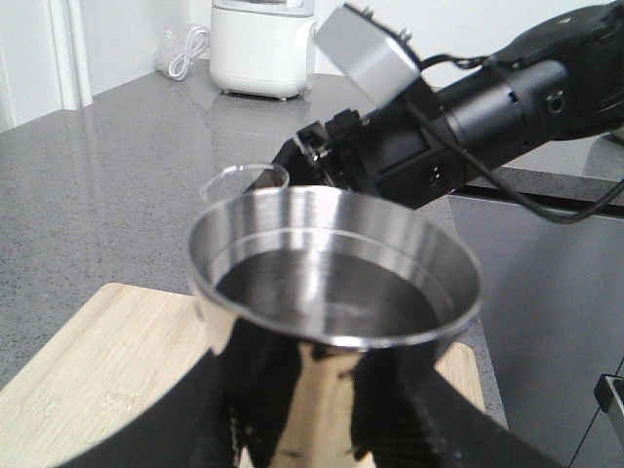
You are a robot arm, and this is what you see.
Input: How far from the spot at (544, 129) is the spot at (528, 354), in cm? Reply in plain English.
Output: They're about 76.2 centimetres apart.
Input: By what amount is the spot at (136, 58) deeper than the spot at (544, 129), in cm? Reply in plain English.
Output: The spot at (136, 58) is 76.2 centimetres farther back.
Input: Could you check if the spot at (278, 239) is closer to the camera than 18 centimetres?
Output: Yes
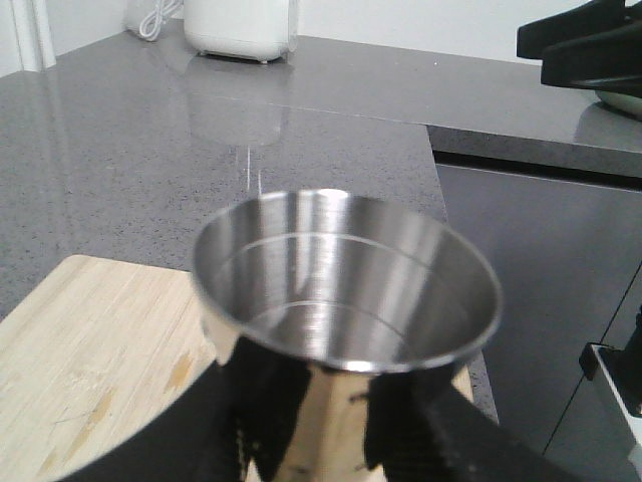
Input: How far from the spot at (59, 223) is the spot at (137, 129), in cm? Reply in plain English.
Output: They're about 22.9 centimetres apart.
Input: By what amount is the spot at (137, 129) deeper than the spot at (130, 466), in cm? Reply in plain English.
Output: The spot at (137, 129) is 55.7 centimetres farther back.
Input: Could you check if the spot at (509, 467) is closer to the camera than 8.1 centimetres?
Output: Yes
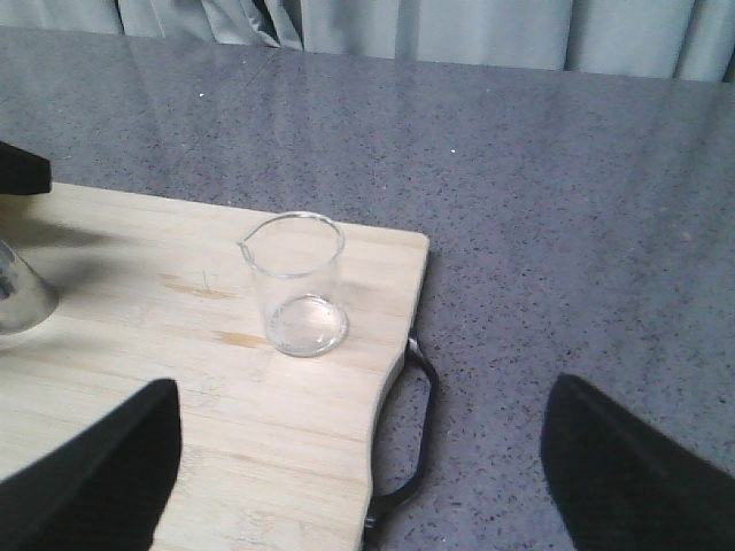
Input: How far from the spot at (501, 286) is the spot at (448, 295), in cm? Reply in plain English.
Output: They're about 3.5 centimetres apart.
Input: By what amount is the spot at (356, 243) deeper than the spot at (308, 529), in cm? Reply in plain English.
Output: The spot at (356, 243) is 13.7 centimetres farther back.
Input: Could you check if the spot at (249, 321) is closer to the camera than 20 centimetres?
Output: No
